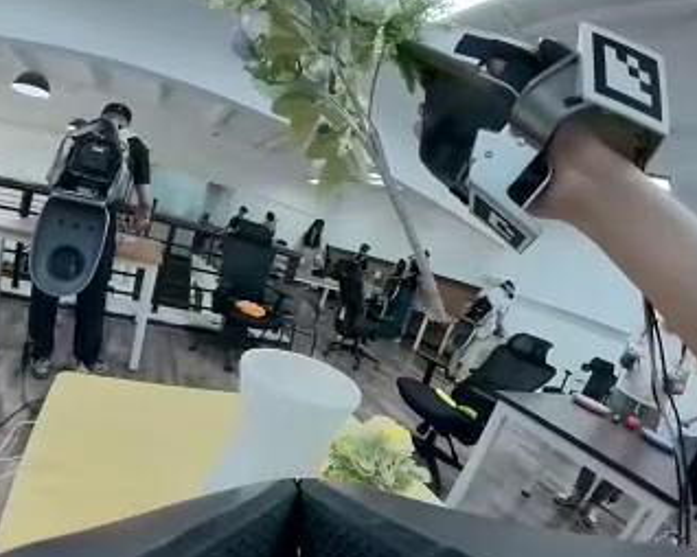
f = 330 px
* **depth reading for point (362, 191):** 19.0 feet
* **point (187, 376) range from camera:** 6.7 feet
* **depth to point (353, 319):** 11.4 feet
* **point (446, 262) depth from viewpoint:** 19.7 feet
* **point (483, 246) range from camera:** 19.5 feet
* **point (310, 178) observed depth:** 17.7 feet
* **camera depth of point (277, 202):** 18.0 feet
